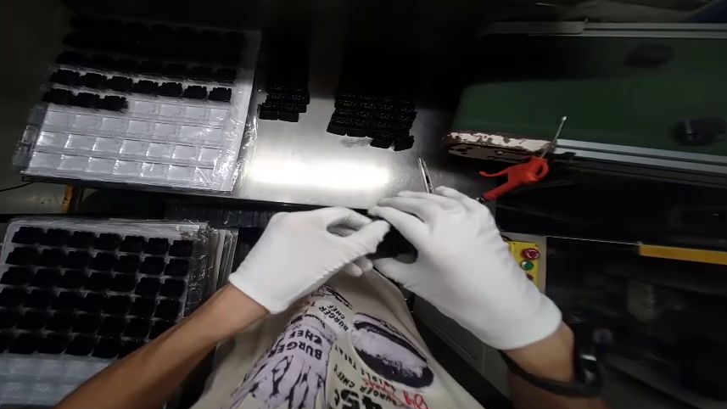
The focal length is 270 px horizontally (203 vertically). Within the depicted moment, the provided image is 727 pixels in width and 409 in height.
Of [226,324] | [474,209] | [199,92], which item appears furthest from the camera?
[199,92]

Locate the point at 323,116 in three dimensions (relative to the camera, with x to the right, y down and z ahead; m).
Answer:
(-0.106, -0.306, 0.672)

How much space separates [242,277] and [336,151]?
21.52 inches

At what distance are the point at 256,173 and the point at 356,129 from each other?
296mm

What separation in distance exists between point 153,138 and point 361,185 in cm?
52.4

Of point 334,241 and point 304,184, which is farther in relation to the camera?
point 304,184

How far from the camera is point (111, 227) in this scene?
580 millimetres

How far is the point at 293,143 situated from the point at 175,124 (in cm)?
28.2

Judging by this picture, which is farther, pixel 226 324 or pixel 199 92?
pixel 199 92

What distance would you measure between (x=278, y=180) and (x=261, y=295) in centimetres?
50.3

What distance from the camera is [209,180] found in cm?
56.0

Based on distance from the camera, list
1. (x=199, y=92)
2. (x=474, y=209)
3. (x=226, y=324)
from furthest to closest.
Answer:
(x=199, y=92), (x=474, y=209), (x=226, y=324)

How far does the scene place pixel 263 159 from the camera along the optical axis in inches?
25.14

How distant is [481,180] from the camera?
768 millimetres

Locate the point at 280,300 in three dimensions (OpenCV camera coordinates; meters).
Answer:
(-0.063, 0.096, 0.199)

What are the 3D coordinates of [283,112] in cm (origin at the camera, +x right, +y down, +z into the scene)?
(-19.7, -30.2, 61.7)

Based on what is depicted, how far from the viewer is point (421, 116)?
0.713m

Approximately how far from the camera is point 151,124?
1.770ft

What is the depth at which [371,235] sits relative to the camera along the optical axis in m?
0.239

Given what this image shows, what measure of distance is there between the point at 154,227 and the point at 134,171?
0.653 feet

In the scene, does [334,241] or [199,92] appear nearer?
[334,241]

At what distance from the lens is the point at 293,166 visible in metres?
0.655

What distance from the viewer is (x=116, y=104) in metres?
0.519
